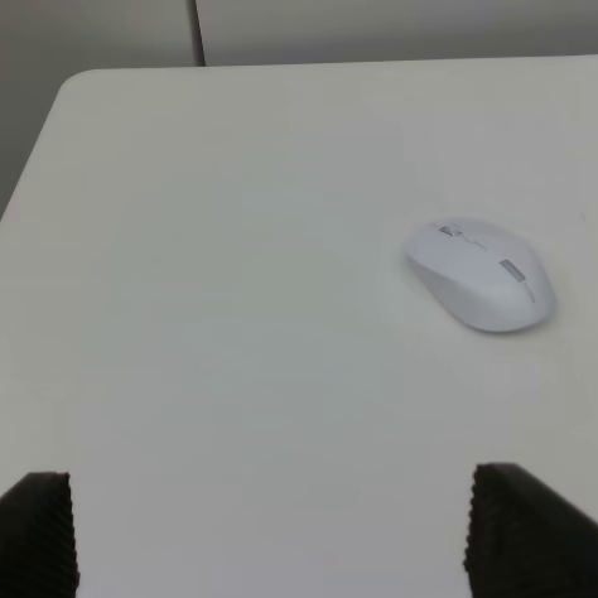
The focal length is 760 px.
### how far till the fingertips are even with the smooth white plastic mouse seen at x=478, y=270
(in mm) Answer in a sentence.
Ignoring sideways offset, the smooth white plastic mouse seen at x=478, y=270 is ahead of the fingertips along the gripper's pointing direction by 320 mm.

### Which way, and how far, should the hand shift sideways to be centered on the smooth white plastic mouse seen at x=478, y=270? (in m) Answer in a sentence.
The sideways correction needed to align the end effector with the smooth white plastic mouse seen at x=478, y=270 is 0.133 m to the right.

